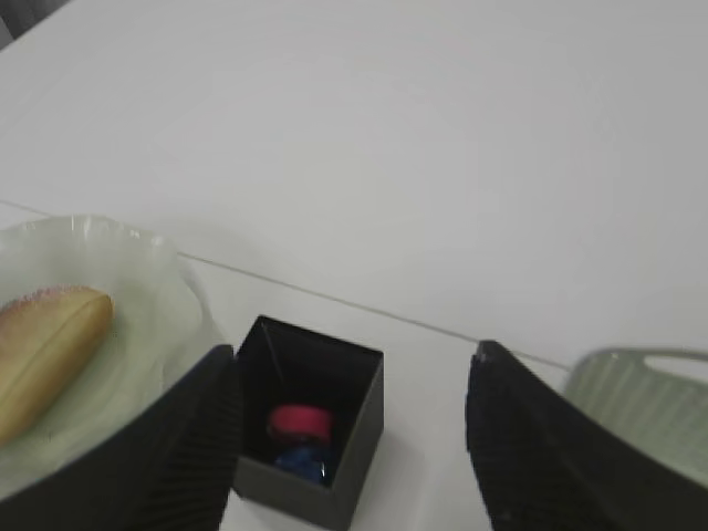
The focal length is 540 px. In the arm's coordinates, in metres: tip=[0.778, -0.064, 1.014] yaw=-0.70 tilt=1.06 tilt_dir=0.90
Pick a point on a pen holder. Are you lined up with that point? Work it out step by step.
Pen holder: pixel (310, 437)
Spot straight below the gripper: below the picture
Error right in the picture ~ -0.029 m
Error up in the picture ~ 0.042 m
Picture right, in the arm's axes = (cos(yaw), sin(yaw)) = (cos(-0.70), sin(-0.70)) = (0.765, -0.644)
Picture up, in the arm's axes = (-sin(yaw), cos(yaw)) = (0.644, 0.765)
Move = error right * picture right + error up * picture up = -0.029 * (0.765, -0.644) + 0.042 * (0.644, 0.765) = (0.005, 0.051) m
New position = tip + move = (0.778, -0.064) + (0.005, 0.051) = (0.783, -0.013) m
Distance to move = sqrt(0.005**2 + 0.051**2) = 0.051 m
Lined up (within 0.02 m)? 0.051 >= 0.02, so no
